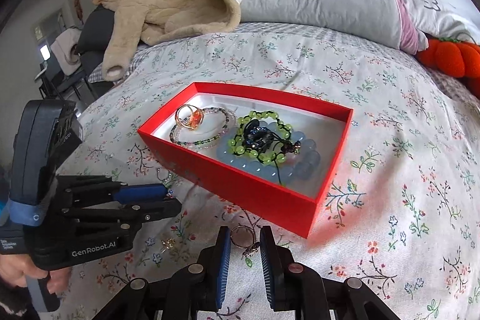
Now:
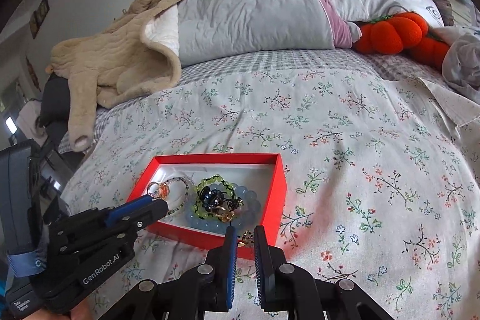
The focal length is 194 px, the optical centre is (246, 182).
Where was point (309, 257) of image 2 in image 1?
[354, 244]
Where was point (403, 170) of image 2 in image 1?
[453, 184]
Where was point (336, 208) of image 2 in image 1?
[392, 196]
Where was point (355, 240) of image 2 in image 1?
[403, 239]
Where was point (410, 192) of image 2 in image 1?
[455, 209]
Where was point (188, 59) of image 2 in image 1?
[247, 14]
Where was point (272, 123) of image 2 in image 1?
[330, 91]
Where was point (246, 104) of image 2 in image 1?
[304, 66]
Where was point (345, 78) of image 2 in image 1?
[409, 76]
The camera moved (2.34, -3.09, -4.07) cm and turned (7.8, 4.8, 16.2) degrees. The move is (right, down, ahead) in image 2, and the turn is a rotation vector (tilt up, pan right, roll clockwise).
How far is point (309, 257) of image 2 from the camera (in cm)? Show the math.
In image 1: (354, 244)
Lens distortion: too large to triangulate
Estimated depth ≈ 16.5 cm
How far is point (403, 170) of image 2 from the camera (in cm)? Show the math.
In image 1: (453, 184)
Lens distortion: too large to triangulate
Estimated depth ≈ 19.3 cm
